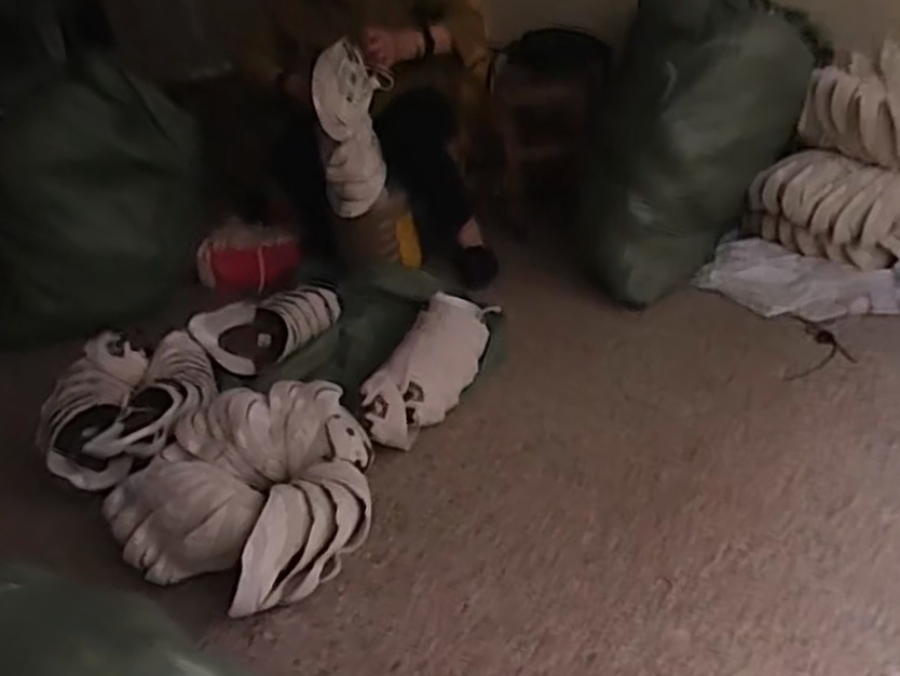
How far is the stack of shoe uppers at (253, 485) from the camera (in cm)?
129.6
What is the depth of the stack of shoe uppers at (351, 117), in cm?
181.8
